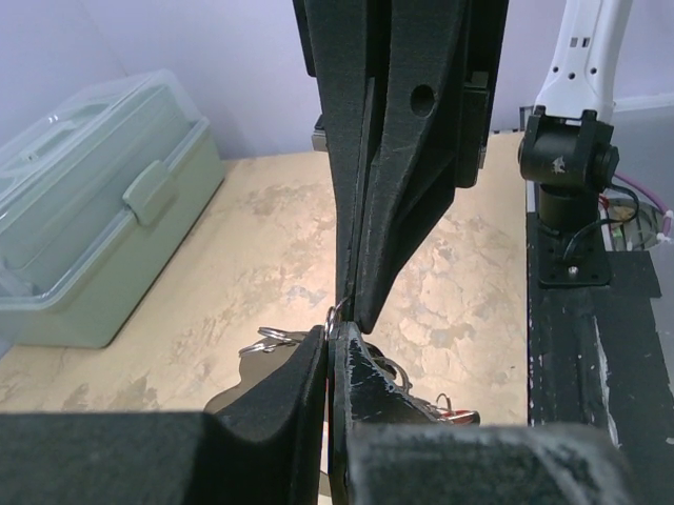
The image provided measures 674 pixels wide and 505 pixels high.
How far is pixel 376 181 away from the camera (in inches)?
5.72

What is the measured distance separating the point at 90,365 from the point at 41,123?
1.253ft

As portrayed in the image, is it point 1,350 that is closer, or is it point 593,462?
point 593,462

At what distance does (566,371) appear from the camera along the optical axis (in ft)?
1.32

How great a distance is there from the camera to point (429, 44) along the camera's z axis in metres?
0.13

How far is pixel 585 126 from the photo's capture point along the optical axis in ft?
1.33

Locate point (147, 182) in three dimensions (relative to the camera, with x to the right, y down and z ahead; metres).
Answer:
(-0.265, -0.098, 0.649)

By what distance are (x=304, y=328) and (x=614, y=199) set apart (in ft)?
1.33

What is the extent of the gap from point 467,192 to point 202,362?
0.42 meters

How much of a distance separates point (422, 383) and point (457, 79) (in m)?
0.35

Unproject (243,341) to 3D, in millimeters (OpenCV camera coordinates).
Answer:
(-112, 107, 551)

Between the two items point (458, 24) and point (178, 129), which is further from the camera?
point (178, 129)

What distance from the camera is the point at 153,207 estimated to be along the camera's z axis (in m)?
0.66

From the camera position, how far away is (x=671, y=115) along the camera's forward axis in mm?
619

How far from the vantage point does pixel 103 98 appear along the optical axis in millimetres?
711

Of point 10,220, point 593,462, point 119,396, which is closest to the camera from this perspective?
point 593,462

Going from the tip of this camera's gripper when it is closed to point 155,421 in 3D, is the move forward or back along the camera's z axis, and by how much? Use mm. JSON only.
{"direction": "back", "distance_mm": 114}

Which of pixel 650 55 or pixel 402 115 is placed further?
pixel 650 55

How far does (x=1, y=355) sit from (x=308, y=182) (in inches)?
20.62

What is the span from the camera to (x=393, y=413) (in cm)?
7.8

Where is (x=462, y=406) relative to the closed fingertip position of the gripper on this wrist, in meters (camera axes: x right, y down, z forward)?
(0.117, 0.117, 0.261)

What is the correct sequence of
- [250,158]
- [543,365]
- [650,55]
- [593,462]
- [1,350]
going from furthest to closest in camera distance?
[250,158], [1,350], [650,55], [543,365], [593,462]

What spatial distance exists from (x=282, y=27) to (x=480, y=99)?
68.1cm

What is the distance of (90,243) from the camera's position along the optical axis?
1.925 ft

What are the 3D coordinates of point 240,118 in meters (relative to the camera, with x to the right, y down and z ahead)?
(-0.190, -0.266, 0.907)

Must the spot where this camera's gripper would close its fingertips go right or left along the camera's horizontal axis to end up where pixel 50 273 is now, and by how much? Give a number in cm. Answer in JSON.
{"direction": "left", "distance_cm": 33.4}

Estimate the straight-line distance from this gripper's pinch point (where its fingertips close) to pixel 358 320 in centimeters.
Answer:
0.9
